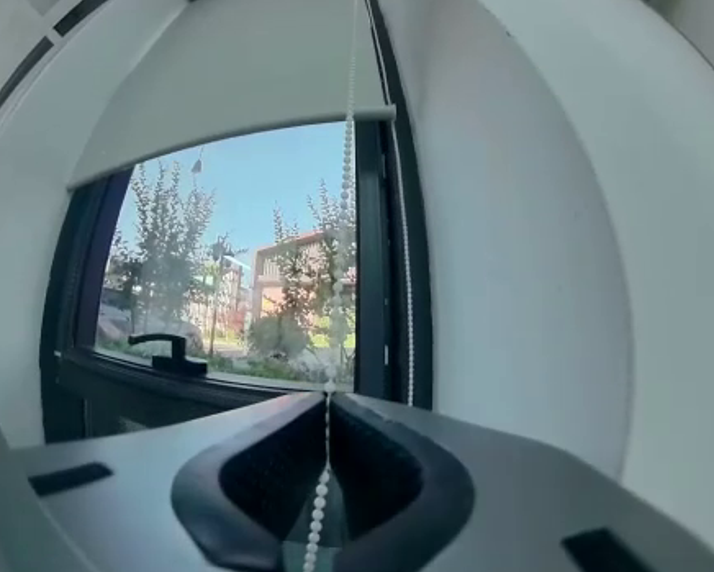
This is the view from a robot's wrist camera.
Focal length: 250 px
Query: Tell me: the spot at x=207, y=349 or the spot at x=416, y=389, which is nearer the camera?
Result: The spot at x=416, y=389.
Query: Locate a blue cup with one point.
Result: I don't see the blue cup anywhere in the frame.
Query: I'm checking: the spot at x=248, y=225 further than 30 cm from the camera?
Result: Yes.
